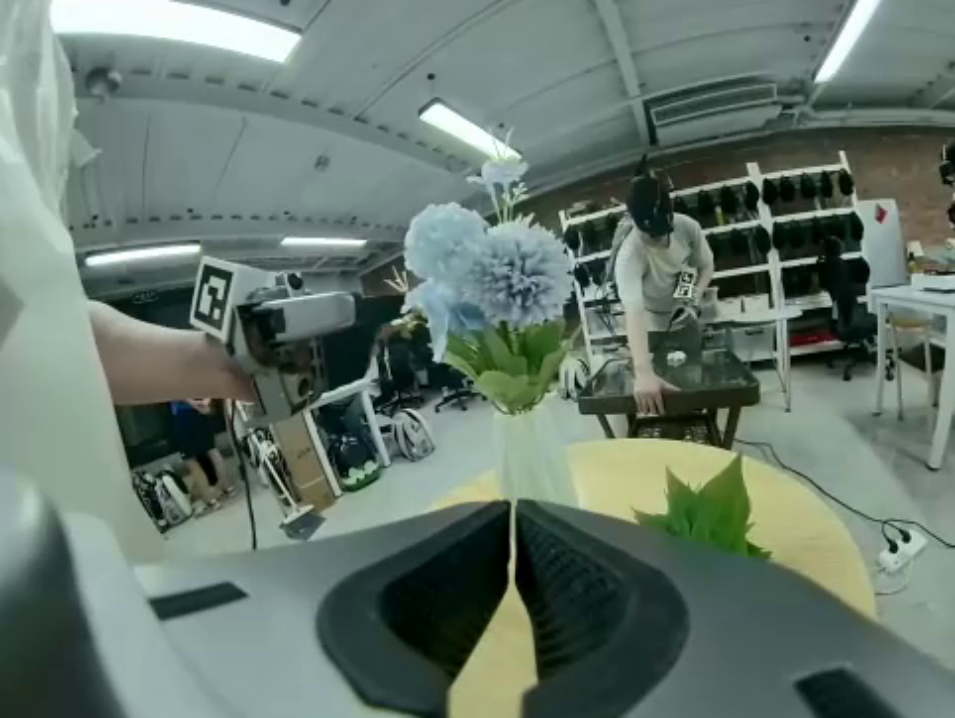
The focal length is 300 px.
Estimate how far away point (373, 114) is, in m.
1.915
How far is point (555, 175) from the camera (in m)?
3.575
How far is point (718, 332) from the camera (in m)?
2.676
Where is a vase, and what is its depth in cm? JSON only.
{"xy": [533, 471], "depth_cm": 23.6}
